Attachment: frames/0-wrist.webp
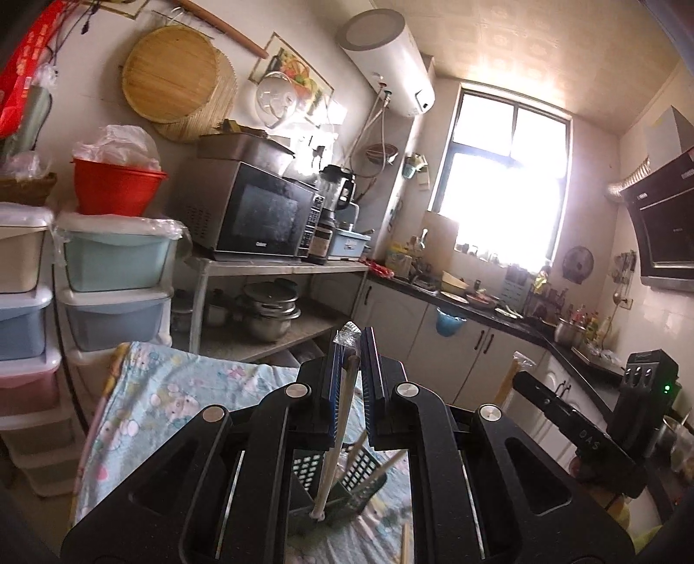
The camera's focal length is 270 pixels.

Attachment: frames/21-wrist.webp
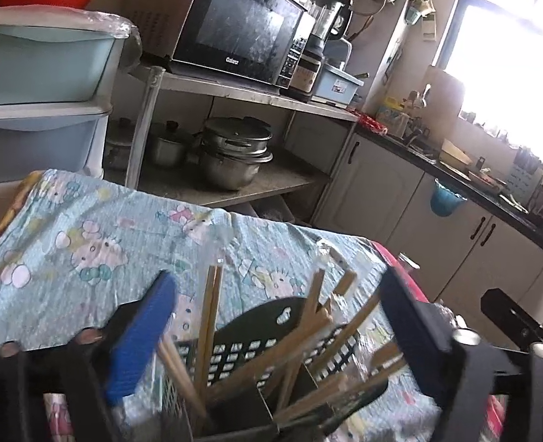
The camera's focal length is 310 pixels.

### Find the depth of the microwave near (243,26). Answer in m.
0.64 m

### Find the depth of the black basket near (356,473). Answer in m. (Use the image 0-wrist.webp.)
0.32 m

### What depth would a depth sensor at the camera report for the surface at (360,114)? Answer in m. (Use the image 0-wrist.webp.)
1.65 m

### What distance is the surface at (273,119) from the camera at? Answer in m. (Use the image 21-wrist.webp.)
1.58 m

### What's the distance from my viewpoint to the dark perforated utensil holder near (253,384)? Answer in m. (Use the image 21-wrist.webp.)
0.21 m

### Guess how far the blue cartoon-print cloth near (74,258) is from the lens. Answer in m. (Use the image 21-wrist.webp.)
0.35 m

